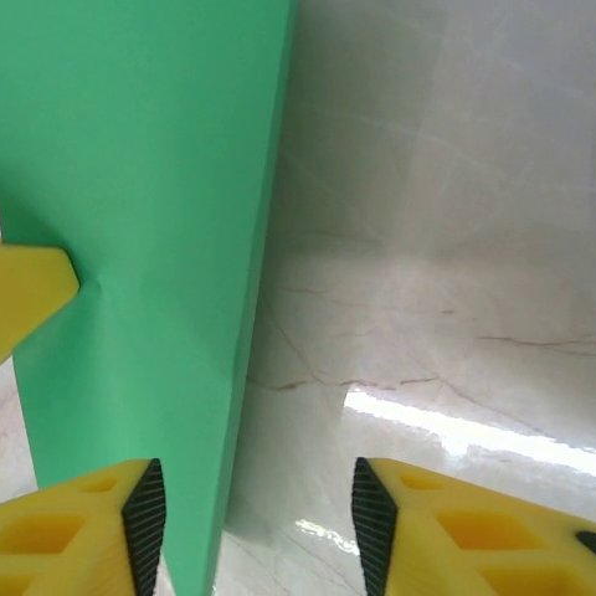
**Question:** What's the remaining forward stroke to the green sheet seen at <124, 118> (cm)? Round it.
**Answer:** Looks like 7 centimeters.

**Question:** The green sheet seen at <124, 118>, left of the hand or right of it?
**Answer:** Looks like left.

